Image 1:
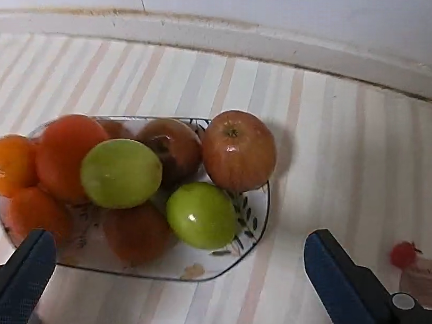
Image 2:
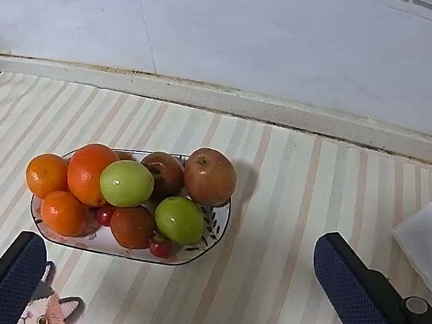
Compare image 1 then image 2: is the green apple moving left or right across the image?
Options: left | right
left
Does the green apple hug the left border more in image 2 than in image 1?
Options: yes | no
yes
